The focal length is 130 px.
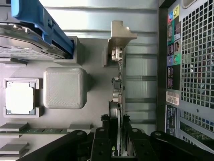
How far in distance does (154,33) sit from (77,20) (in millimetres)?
137

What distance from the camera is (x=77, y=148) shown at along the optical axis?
0.095m

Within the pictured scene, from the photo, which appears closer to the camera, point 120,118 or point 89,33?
point 120,118

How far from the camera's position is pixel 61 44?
13.8cm

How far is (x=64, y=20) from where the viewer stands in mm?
229

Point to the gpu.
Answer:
(119, 87)

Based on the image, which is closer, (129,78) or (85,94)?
(85,94)

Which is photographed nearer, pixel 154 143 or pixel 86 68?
pixel 154 143

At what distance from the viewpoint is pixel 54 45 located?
125 millimetres

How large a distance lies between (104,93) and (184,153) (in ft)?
0.519

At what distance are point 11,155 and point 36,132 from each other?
2.06 inches

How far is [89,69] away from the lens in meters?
0.226

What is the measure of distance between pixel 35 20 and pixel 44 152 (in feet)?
0.259

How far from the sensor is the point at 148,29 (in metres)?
0.230

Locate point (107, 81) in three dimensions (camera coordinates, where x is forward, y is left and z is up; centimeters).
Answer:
(22.7, -0.1, 0.1)

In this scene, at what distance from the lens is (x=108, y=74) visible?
0.227 m

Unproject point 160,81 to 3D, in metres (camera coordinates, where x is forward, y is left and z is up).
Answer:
(0.219, -0.090, 0.002)

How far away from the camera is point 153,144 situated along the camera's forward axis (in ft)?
0.323
